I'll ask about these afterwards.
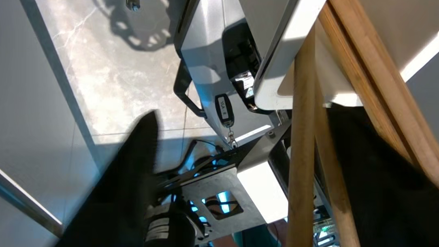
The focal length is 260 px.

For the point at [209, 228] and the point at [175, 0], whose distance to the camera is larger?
point at [175, 0]

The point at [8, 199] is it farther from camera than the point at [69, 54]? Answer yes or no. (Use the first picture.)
No

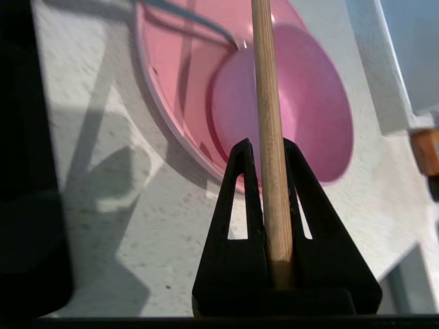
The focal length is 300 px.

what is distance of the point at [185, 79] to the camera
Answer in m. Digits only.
0.196

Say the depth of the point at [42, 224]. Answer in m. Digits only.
0.129

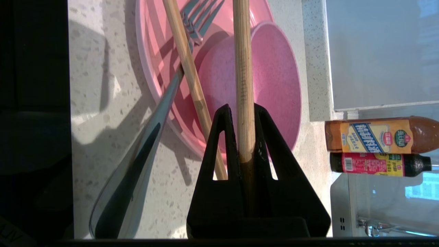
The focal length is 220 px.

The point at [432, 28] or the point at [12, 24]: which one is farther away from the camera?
point at [432, 28]

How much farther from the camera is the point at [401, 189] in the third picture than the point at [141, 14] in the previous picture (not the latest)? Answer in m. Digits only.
0.628

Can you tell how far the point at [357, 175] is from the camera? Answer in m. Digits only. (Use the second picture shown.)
0.332

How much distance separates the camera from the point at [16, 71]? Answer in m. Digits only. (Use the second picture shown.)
0.138

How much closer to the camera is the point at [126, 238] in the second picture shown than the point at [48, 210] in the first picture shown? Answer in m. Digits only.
0.399

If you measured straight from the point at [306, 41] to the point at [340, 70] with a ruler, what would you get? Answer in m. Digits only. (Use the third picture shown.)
0.086

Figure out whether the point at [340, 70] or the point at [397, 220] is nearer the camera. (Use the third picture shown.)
point at [340, 70]

